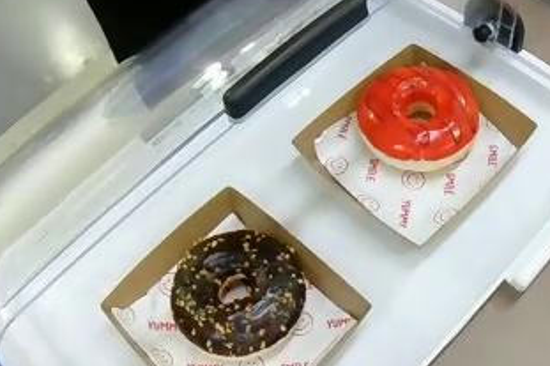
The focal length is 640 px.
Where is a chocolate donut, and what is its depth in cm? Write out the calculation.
Location: (248, 260)
Edges: (172, 293), (305, 293)
Size in pixels = 305 - 172 = 133 px
True size: about 9.1 cm
Distance = focal length * true size / size in pixels = 640 * 9.1 / 133 = 43.8 cm
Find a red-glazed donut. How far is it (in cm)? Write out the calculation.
Location: (418, 114)
Edges: (358, 118), (480, 118)
Size in pixels = 480 - 358 = 122 px
True size: about 9.4 cm
Distance = focal length * true size / size in pixels = 640 * 9.4 / 122 = 49.3 cm
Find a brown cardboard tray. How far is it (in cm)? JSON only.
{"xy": [229, 202], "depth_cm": 46.3}
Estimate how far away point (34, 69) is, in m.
1.798
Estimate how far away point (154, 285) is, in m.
0.450
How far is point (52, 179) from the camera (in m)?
0.301
